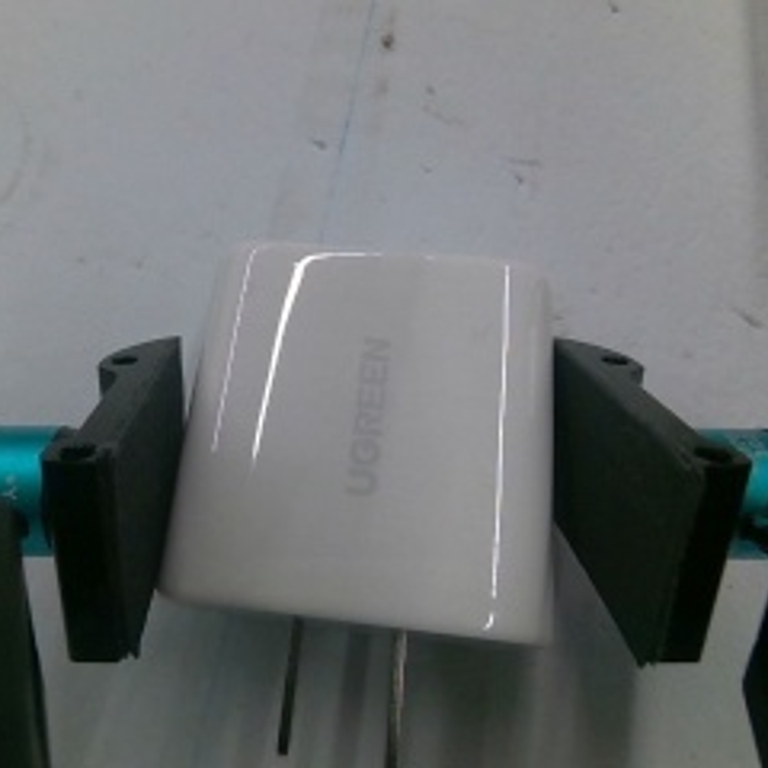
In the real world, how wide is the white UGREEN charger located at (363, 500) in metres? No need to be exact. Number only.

0.04

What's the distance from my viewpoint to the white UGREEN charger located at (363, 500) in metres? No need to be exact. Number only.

0.07

